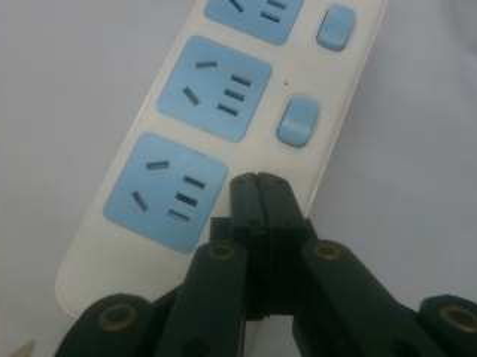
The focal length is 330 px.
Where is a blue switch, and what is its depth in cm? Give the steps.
Pixel: (298, 119)
Opposite edges: (288, 145), (308, 98)
Size in the image = sqrt((308 - 288)^2 + (145 - 98)^2) = 51 px
True size: about 1.8 cm
Depth = focal length * true size / size in the image = 330 * 1.8 / 51 = 11.6 cm
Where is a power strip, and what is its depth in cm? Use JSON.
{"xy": [242, 113], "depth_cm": 11.5}
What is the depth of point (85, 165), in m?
0.15
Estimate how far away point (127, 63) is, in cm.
15.5
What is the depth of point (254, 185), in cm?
8.9
